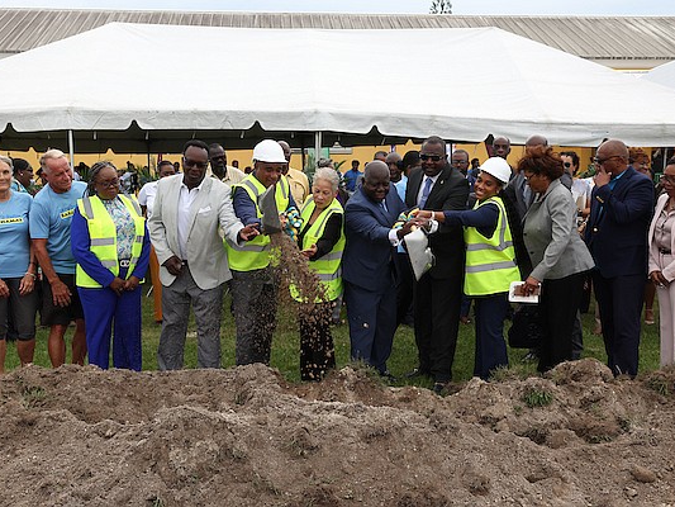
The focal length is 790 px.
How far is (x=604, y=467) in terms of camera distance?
13.6ft

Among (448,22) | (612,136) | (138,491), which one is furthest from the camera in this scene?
(448,22)

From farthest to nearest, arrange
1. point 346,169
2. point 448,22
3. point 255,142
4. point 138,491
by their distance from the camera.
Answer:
1. point 448,22
2. point 346,169
3. point 255,142
4. point 138,491

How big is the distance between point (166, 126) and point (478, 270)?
18.3 ft

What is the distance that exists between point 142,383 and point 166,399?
0.98ft

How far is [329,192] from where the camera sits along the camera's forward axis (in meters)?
6.07

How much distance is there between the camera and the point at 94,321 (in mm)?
5915

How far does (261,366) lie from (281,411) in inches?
45.5

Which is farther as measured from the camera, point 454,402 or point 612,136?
point 612,136

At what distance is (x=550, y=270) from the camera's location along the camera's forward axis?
5965 mm

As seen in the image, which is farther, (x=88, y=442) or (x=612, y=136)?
(x=612, y=136)

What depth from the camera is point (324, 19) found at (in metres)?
31.8

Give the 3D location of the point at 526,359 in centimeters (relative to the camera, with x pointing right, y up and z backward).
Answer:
(181, -101, -761)

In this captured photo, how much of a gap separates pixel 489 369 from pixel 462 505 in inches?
113

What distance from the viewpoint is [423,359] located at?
6959 mm

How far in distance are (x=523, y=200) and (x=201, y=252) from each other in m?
2.87

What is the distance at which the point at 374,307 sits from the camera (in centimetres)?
625

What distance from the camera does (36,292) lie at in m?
6.20

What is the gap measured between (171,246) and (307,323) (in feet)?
3.85

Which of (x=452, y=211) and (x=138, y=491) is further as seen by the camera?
(x=452, y=211)

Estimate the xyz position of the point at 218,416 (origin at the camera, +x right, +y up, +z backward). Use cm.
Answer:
(-57, -77, -375)

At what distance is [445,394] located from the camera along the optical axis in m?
6.27

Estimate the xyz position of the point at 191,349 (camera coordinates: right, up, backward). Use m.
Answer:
(-1.45, -0.95, -7.85)
